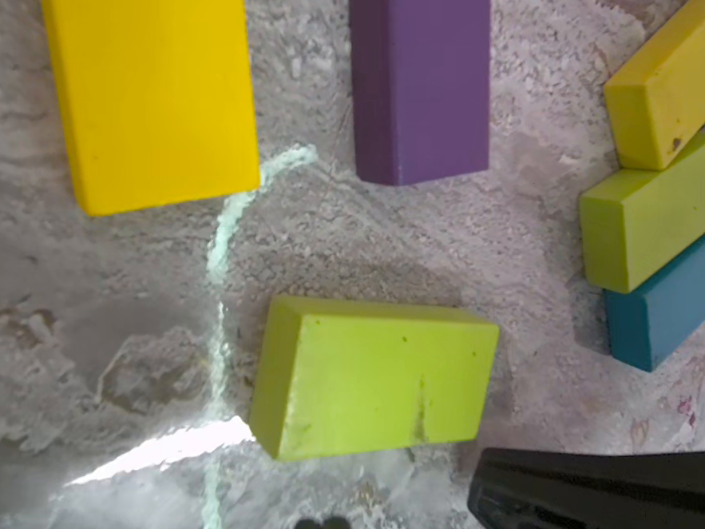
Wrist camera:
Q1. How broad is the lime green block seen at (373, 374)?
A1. About 3.1cm, judging by the image.

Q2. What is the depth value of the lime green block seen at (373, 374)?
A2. About 11.8cm from the camera.

